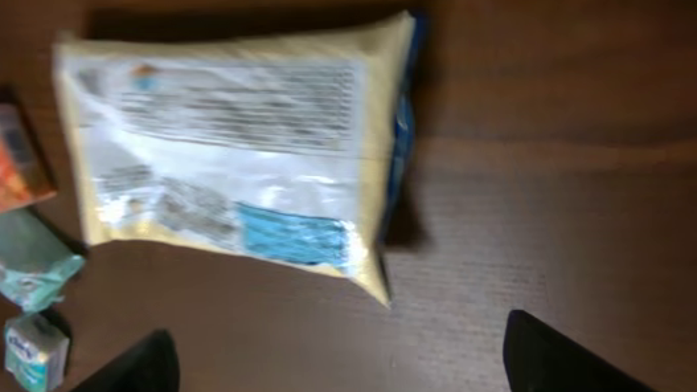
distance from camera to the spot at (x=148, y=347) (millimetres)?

82 mm

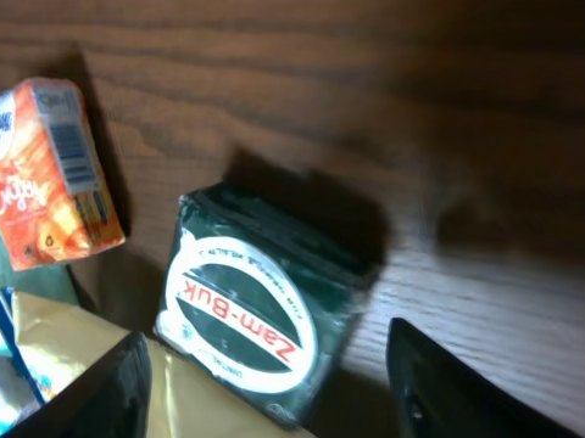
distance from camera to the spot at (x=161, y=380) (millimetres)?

140 mm

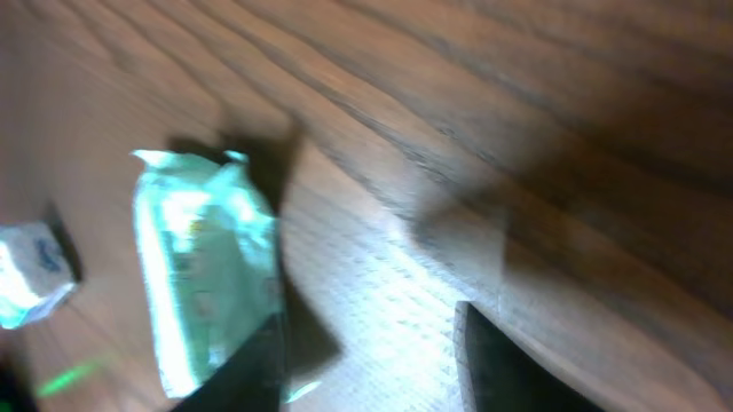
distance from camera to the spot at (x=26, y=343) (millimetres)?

335 mm

